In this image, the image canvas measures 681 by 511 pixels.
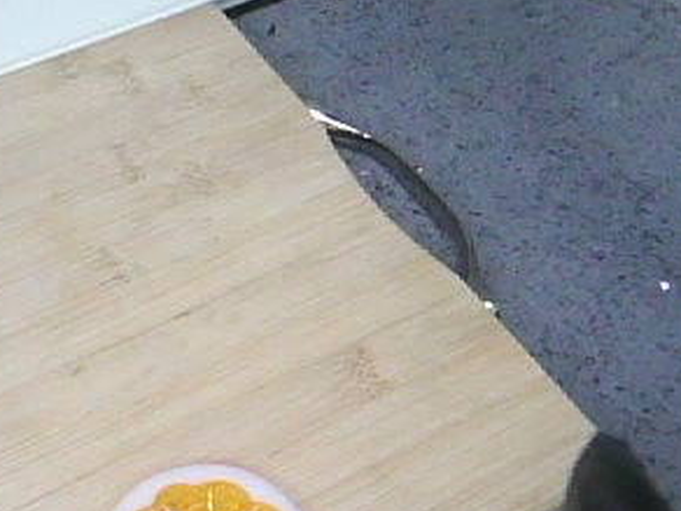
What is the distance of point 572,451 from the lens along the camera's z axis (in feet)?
1.102

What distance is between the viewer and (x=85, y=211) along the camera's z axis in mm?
376

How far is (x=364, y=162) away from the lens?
423 millimetres

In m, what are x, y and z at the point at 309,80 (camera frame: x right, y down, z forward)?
(-0.013, -0.068, 0.451)

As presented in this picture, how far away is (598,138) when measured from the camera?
1.447 feet

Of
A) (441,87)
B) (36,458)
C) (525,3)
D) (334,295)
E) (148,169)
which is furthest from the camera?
(525,3)

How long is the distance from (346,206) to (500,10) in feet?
0.472

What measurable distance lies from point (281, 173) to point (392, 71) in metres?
0.086

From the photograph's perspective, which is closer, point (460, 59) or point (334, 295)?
point (334, 295)

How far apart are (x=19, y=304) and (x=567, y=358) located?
0.575 ft

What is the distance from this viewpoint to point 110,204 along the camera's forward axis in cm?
38.0

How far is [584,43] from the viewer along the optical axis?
47.6cm

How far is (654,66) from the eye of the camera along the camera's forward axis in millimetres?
470

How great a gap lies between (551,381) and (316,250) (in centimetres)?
8.5

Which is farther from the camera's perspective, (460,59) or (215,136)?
(460,59)

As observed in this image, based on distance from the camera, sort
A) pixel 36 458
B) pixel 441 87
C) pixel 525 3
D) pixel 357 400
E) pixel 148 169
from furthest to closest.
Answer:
pixel 525 3
pixel 441 87
pixel 148 169
pixel 357 400
pixel 36 458

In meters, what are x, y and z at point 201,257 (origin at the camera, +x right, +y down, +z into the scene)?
(-0.045, 0.001, 0.369)

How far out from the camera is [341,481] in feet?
1.053

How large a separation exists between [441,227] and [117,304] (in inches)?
4.68

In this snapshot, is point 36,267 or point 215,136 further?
point 215,136

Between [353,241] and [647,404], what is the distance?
0.105 metres

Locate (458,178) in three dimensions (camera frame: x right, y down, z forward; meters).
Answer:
(0.042, -0.028, 0.423)

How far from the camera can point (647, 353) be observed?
1.240ft
